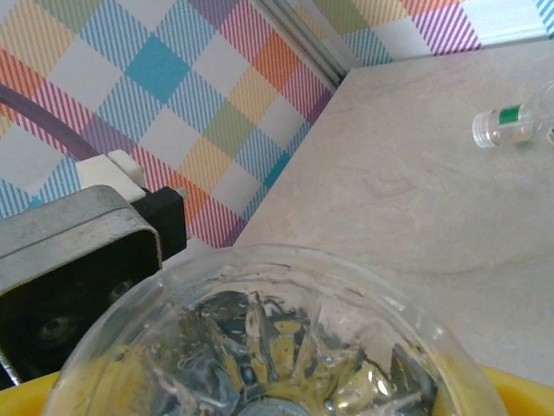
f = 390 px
Measured from the camera, the farther of pixel column 130, row 43 and the green-labelled vial near column 518, row 121 is pixel column 130, row 43.
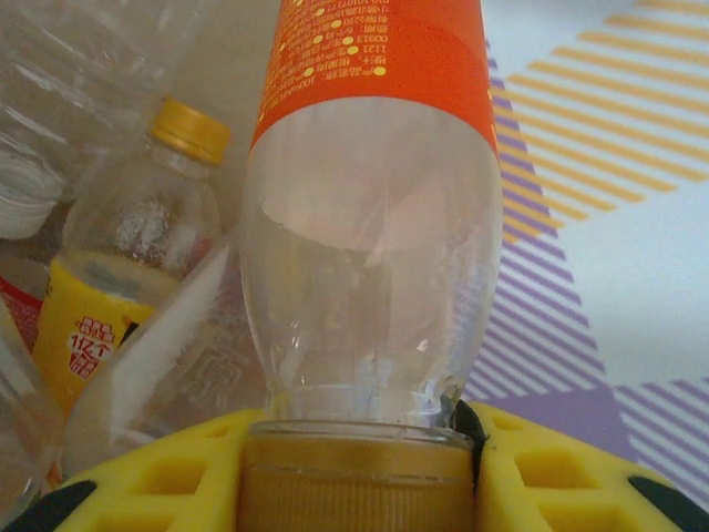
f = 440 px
Measured from the camera, the farther of pixel column 308, row 441 and the yellow cap near column 191, row 131 is the yellow cap near column 191, row 131.
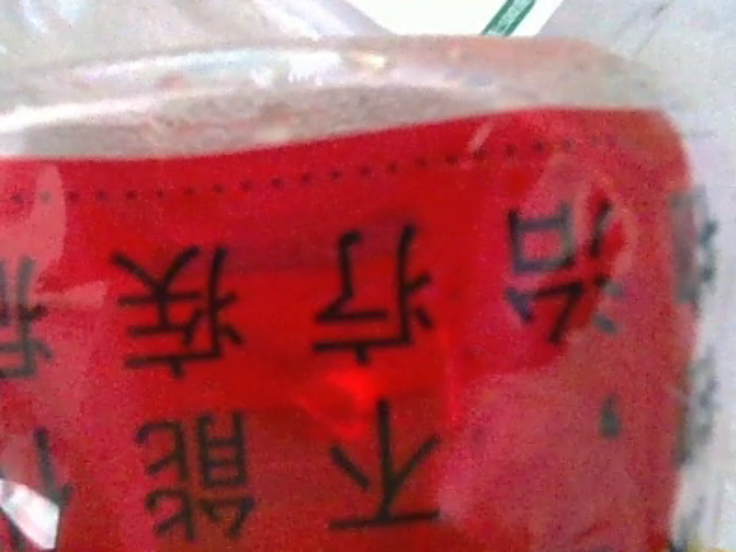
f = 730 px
Measured from the camera, the farther of the red-labelled bottle near column 237, row 442 and pixel column 174, row 8 is pixel column 174, row 8.
